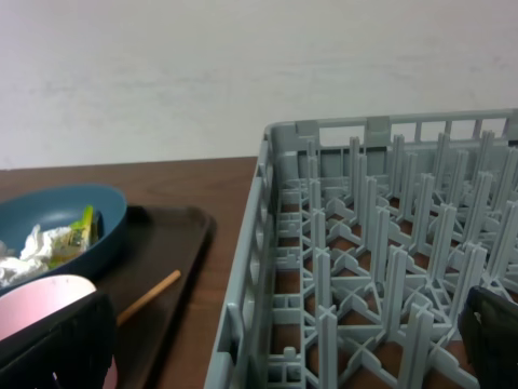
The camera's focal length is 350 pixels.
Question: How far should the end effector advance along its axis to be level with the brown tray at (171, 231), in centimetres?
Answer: Around 30.7 cm

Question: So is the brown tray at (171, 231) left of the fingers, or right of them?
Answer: Left

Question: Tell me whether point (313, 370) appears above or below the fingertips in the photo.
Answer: Below

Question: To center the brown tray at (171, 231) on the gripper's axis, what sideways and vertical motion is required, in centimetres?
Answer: 14.1 cm to the left, then 15.6 cm down

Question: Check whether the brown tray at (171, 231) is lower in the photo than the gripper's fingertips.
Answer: No

